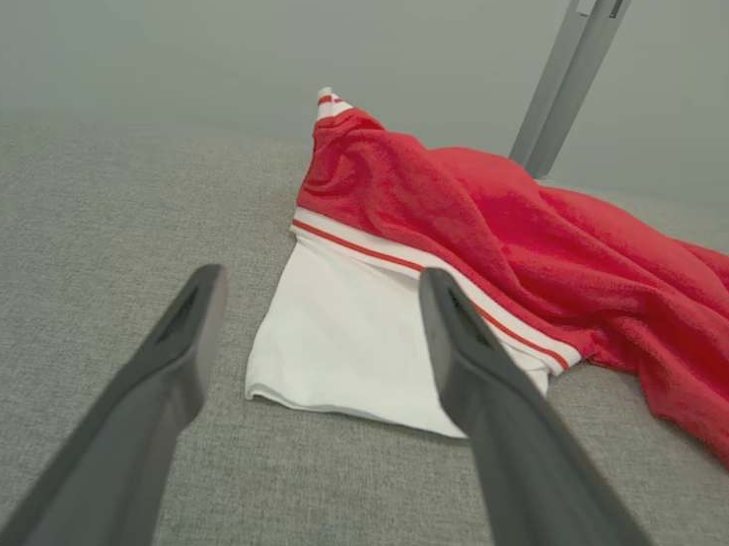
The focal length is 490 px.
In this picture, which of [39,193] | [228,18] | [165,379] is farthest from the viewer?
[228,18]

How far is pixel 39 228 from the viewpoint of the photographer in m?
0.241

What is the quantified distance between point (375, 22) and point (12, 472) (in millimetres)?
614

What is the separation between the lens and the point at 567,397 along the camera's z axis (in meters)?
0.227

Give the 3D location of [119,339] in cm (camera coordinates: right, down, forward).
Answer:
(-10.6, 2.9, 19.8)

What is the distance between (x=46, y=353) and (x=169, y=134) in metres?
0.235

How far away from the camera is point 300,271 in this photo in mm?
252

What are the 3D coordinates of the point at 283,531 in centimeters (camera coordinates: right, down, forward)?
(-2.7, 8.5, 15.8)

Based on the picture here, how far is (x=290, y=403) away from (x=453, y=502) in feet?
0.226

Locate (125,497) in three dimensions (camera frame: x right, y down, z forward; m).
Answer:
(-0.032, 0.031, 0.062)

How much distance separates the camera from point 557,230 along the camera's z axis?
26.4cm

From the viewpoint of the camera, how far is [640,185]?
2.545 feet

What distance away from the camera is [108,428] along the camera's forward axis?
0.215 feet

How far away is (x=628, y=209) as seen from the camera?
42.3 cm

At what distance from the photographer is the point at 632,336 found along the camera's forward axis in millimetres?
236

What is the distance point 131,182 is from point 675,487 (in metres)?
0.319

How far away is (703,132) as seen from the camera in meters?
0.725

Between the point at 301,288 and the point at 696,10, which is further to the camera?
the point at 696,10

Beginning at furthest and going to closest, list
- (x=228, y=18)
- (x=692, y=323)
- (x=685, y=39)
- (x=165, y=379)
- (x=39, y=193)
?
(x=685, y=39) → (x=228, y=18) → (x=39, y=193) → (x=692, y=323) → (x=165, y=379)

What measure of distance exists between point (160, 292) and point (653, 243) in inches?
9.82

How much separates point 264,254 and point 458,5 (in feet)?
1.637

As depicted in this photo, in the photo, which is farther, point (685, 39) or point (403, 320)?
point (685, 39)
